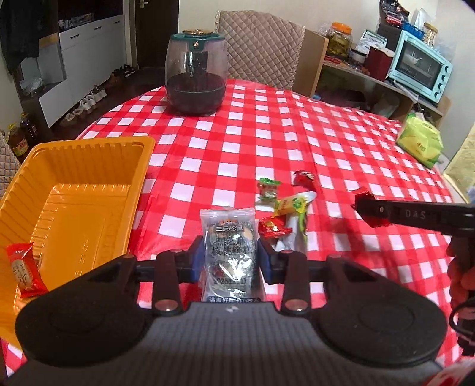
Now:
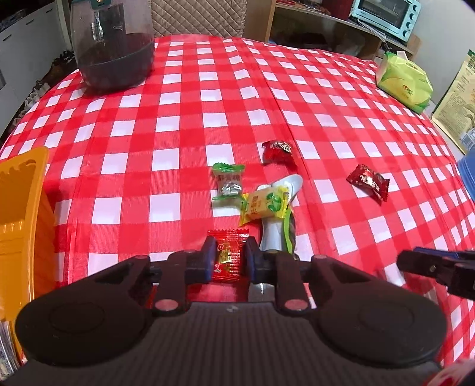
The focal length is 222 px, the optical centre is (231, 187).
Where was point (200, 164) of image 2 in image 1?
[251, 177]
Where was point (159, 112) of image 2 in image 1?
[225, 138]
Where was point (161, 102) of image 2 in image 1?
[227, 132]
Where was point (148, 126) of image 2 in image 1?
[217, 146]
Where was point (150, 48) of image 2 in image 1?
[223, 89]
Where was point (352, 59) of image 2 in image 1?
[380, 118]
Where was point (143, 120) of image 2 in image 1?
[213, 141]
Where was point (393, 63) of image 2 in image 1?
[411, 123]
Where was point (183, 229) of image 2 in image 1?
hidden
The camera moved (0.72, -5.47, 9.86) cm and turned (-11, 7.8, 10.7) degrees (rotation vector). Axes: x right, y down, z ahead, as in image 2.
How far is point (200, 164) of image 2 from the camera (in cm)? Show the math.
Same point in image 1: (251, 177)
Lens distortion: small
Corrected for the turn = (251, 177) rotated by (11, -7.8, -10.7) degrees = (215, 133)
Parallax in y = 133 - 164 = -31 px
Pixels from centre = 133 - 187 = -54 px
Depth = (focal length · move down - pixels from centre · move ahead) / parallax = (222 · (-5.47) - (-54) · 9.86) / (-31) = (-1214.34 - (-532.44)) / (-31) = -681.9 / (-31) = 22.0 cm
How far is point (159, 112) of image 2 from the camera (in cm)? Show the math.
Same point in image 1: (225, 138)
Lens distortion: too large to triangulate
Depth by eye ≈ 26.1 cm
